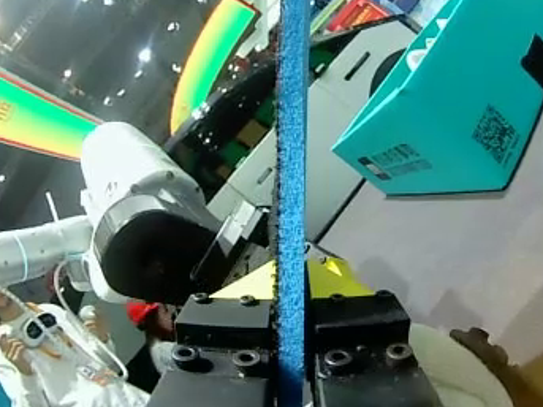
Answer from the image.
(1) How far does the surface at (x=62, y=154) lie from the point of view of this shot?
Solution: Around 5775 millimeters.
(2) How far does the surface at (x=336, y=233) lie from the point of view of this shot?
Solution: Around 785 millimeters.
(3) How far does the surface at (x=393, y=271) lie from the point of view of this shot?
Solution: Around 379 millimeters.
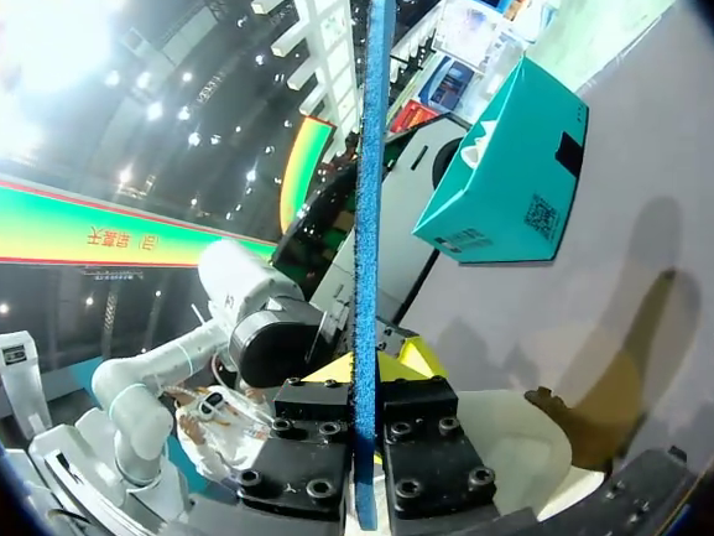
(4) How far does the surface at (x=418, y=306) lie from the point of view of this shot?
Solution: Around 767 millimeters.
(5) How far does the surface at (x=178, y=218) lie from the point of view of this shot?
Solution: Around 5194 millimeters.
(6) How far does the surface at (x=300, y=62) lie from the point of view of this shot?
Solution: Around 5400 millimeters.
